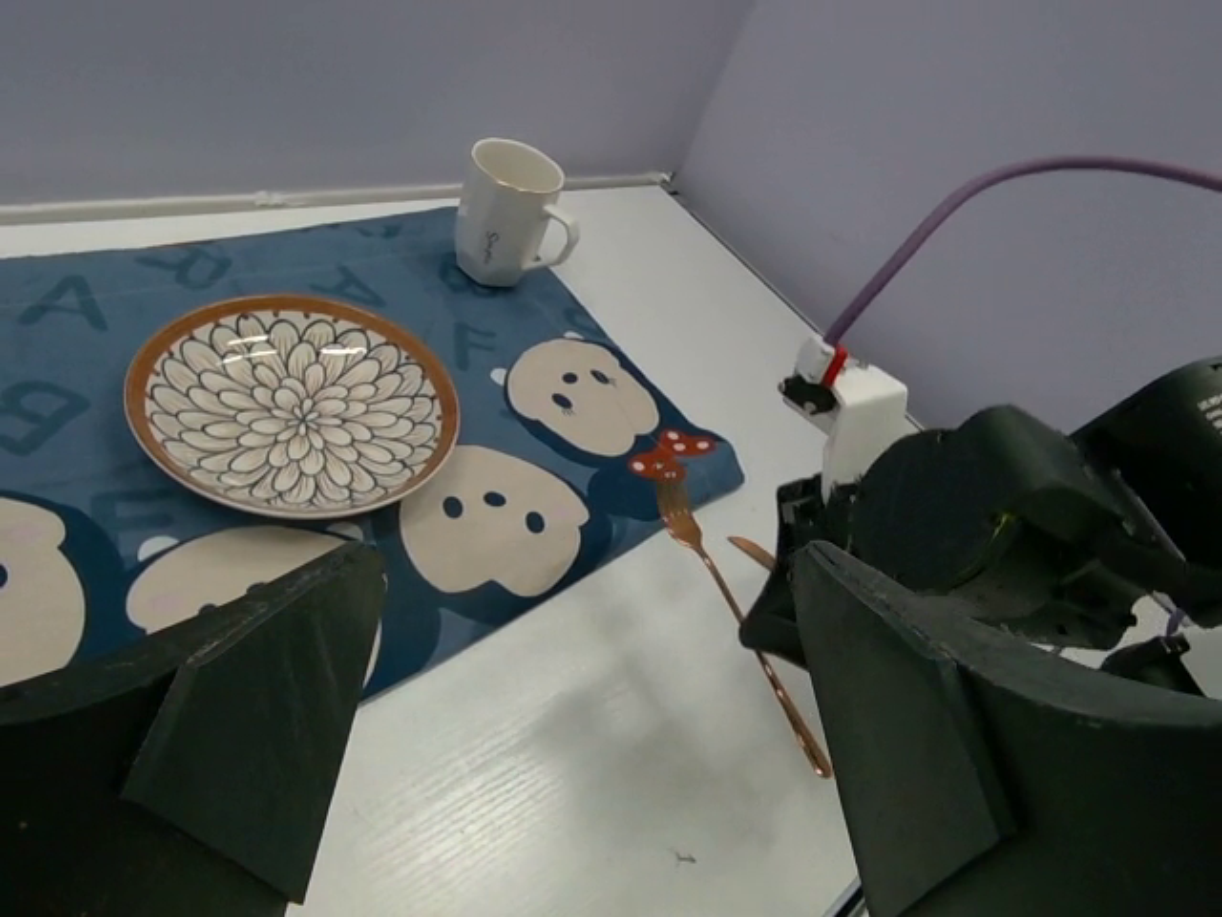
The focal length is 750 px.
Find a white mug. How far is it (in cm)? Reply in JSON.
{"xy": [510, 191], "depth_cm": 61.4}
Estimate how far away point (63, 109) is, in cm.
54.2
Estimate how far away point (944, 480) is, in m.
0.249
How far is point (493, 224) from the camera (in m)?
0.639
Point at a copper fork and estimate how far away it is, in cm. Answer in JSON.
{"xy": [673, 495], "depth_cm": 58.1}
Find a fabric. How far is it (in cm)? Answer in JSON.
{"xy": [111, 553], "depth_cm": 41.3}
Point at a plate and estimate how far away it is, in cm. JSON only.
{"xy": [287, 405], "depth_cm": 51.5}
